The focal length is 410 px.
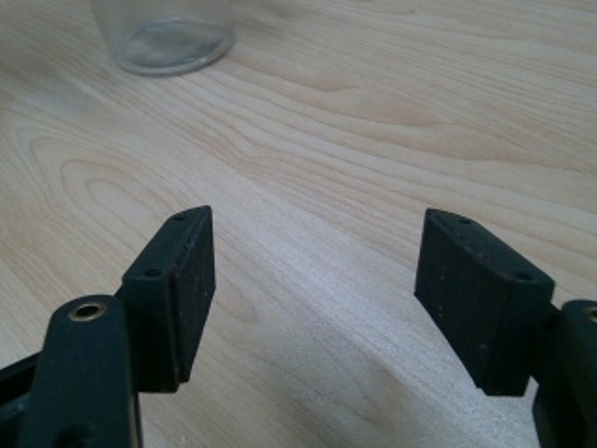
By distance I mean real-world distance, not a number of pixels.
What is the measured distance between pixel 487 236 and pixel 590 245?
8.7 centimetres

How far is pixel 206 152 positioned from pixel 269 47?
9.8cm

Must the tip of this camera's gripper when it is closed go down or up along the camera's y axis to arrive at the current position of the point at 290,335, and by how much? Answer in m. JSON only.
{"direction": "down", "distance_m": 0.029}

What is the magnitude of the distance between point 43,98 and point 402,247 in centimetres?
21.1

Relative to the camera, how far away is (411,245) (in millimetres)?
150

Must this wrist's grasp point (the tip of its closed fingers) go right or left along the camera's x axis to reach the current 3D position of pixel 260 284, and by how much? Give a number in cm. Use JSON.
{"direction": "left", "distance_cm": 1.8}

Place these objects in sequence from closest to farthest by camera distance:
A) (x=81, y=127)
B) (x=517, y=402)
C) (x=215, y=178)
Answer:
1. (x=517, y=402)
2. (x=215, y=178)
3. (x=81, y=127)

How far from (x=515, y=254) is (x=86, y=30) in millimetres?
303

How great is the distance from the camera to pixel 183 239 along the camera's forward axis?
83 mm

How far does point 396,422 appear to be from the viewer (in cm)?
11.3

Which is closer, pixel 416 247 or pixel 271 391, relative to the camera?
pixel 271 391

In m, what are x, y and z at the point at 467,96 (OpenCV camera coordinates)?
(0.085, -0.065, 0.208)

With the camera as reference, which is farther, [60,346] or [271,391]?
[271,391]

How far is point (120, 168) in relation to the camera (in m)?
0.182

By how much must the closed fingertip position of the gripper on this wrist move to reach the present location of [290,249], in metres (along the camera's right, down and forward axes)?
(-0.008, 0.003, 0.038)

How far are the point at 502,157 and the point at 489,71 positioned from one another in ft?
0.227

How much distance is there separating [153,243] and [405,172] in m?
0.122

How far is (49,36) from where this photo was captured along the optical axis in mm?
270

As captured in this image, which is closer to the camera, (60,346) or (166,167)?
(60,346)

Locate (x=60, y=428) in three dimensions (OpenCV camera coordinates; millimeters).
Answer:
(-27, 24, 45)

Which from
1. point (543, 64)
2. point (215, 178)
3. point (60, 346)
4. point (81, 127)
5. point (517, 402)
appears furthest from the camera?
point (543, 64)

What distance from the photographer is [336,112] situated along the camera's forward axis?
0.203 m

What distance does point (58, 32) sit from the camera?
273mm

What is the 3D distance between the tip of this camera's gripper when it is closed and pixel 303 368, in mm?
39

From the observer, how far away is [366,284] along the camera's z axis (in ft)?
0.461

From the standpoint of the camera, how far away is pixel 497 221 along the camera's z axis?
156 millimetres

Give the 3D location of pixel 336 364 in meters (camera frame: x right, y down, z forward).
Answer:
(0.011, 0.043, 0.123)
